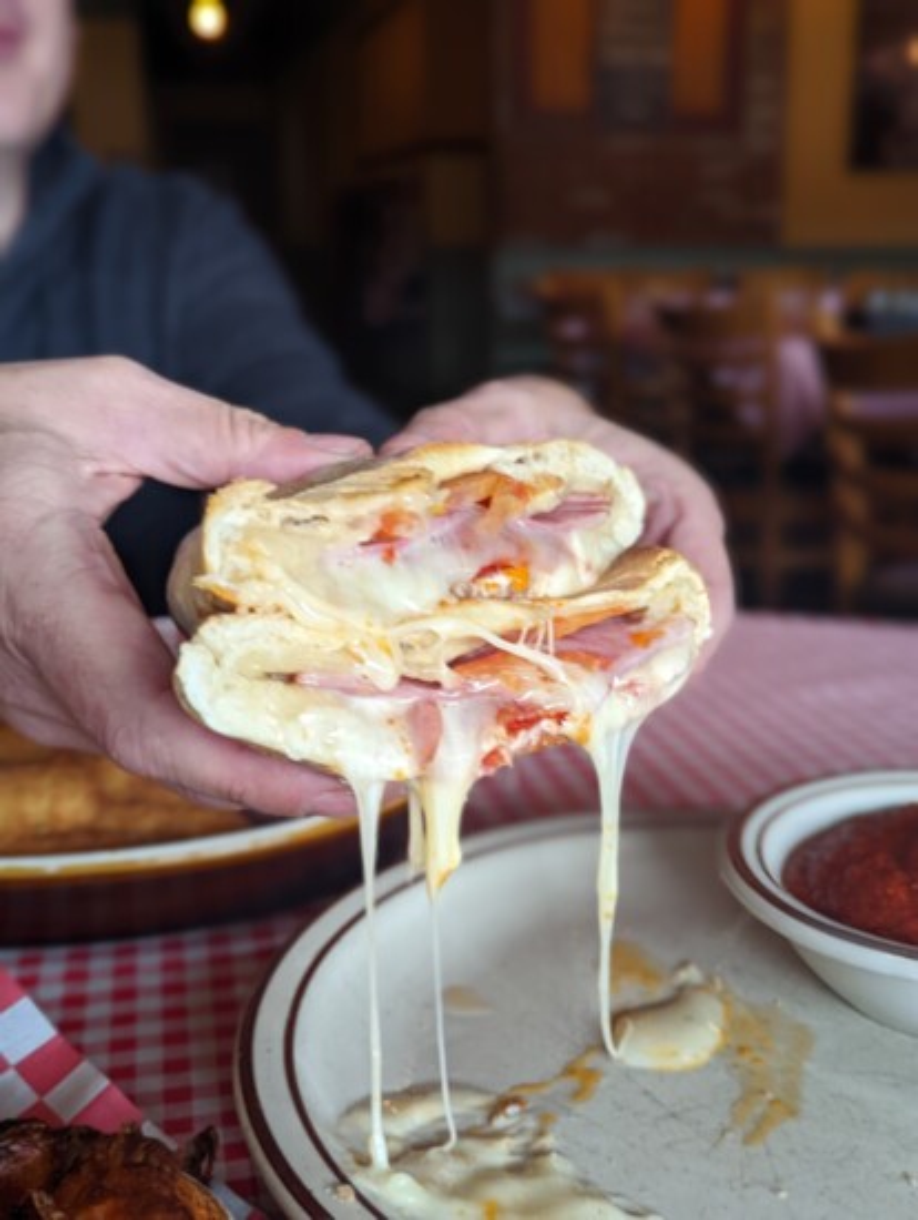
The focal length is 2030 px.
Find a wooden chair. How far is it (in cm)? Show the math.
Pixel: (750, 442)
Endpoints: (712, 307), (786, 602)
Span in the image = sqrt((786 - 712)**2 + (602 - 307)**2) = 304 px
True span ~ 45.0 cm
Depth = focal length * true span / span in the image = 2030 * 45.0 / 304 = 300.5 cm
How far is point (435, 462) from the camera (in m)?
0.840
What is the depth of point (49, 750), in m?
0.952
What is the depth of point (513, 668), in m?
0.818
